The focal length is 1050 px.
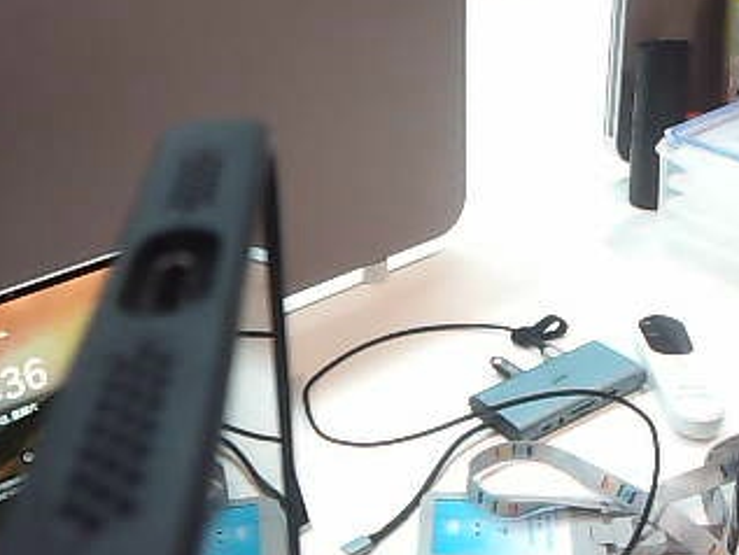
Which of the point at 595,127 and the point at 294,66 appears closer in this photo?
the point at 294,66

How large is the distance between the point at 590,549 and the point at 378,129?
1.257ft

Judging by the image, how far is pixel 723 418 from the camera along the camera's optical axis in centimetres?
71.3

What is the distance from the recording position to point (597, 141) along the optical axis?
47.88 inches

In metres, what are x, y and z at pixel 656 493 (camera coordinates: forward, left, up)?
(0.660, -0.173, -0.130)

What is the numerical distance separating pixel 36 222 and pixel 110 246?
6.0cm

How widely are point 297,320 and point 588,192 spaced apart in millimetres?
371

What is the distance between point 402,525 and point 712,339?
316 millimetres

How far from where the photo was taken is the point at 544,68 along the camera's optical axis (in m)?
1.470

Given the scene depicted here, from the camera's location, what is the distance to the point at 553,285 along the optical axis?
3.029ft

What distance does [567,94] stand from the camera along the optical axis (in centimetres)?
136.4

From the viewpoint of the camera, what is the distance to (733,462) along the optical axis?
2.201 feet

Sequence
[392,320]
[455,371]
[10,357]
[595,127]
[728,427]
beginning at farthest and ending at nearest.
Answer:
[595,127]
[392,320]
[455,371]
[728,427]
[10,357]

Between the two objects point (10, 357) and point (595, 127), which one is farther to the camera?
point (595, 127)

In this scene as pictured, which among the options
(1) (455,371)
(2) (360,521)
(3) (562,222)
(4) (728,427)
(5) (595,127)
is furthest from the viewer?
(5) (595,127)

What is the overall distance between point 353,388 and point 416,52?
0.919 feet

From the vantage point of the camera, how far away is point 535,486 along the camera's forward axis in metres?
0.691

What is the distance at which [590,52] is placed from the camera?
5.017 feet

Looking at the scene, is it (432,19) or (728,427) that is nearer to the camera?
(728,427)

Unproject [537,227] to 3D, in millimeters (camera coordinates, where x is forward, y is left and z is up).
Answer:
(1023, -162, 49)

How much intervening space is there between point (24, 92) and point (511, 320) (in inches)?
16.68

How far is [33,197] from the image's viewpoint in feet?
2.325

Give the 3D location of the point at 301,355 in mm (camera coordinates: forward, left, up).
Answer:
(840, 54, -62)
